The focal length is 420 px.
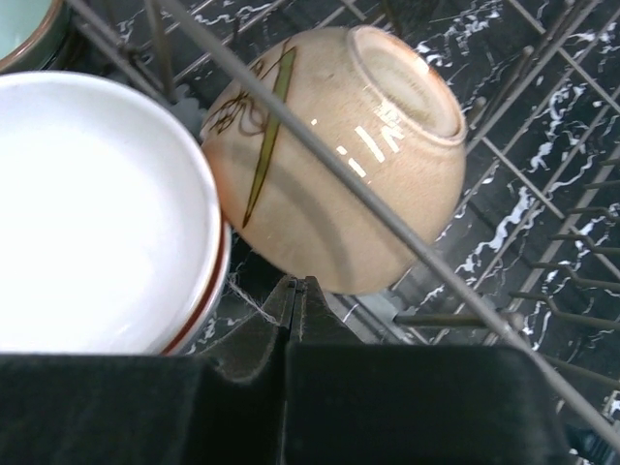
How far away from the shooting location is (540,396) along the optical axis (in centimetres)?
3.2

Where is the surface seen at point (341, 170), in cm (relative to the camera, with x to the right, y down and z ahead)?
(0.9, -1.8, 12.0)

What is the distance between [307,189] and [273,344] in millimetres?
68

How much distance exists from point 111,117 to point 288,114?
7.4 centimetres

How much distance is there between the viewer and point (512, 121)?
13.11 inches

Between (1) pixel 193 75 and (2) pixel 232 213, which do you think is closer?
(2) pixel 232 213

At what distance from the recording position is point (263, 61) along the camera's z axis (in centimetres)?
16.1

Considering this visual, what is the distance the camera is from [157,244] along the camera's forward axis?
144mm

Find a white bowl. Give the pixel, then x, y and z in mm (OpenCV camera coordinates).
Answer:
(52,214), at (-85, -6, 140)

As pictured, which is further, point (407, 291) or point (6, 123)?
point (407, 291)

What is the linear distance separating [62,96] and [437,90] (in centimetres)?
14.2

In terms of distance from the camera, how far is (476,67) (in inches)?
13.17

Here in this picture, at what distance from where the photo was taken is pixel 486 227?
1.013ft

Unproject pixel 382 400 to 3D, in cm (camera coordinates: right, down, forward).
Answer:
(0.6, 1.3, 3.2)

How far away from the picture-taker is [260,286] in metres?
0.26

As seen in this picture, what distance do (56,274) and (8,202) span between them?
2.9 cm

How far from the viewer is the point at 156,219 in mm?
146
